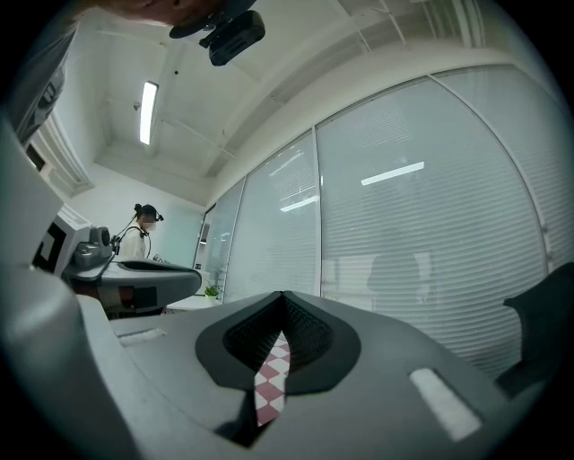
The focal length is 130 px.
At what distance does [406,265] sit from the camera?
40.2 cm

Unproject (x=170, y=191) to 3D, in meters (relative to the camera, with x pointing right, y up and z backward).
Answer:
(-2.665, 0.838, -2.488)

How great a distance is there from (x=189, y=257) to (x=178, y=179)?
6.163 feet

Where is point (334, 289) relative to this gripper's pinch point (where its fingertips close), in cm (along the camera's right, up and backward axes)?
(22.5, -22.7, -46.4)

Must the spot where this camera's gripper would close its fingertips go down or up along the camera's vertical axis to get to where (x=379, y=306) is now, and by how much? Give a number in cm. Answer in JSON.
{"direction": "down", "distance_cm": 25.0}

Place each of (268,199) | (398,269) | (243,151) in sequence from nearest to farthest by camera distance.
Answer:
(398,269), (268,199), (243,151)

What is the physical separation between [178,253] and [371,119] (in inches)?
142.23

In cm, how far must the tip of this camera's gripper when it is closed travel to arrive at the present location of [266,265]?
84.9

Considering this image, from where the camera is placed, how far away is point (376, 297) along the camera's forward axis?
1.455 feet

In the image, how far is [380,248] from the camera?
48.9cm

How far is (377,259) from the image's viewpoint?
488 millimetres

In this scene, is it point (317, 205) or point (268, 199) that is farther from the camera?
point (268, 199)

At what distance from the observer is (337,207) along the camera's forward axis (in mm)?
680

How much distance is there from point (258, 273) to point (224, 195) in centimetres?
168.7

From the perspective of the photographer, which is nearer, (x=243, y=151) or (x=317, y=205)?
(x=317, y=205)

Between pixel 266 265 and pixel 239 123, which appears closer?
pixel 266 265

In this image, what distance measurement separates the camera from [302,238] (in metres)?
0.778

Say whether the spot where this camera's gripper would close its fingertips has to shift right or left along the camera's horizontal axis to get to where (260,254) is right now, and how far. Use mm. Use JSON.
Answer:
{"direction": "left", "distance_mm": 195}

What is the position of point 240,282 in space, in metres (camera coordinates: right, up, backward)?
(-0.396, -0.461, -1.078)

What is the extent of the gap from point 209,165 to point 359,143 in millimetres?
3197

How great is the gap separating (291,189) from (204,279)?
126.6 centimetres

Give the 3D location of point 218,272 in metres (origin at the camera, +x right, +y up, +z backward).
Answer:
(-0.807, -0.518, -1.448)

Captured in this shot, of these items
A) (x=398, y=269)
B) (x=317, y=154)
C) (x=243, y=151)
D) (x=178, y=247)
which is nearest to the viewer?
(x=398, y=269)

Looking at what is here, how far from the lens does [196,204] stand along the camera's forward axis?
9.469ft

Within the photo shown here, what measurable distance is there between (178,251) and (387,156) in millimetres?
3540

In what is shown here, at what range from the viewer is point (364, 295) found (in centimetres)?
47.8

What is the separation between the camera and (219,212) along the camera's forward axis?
6.672ft
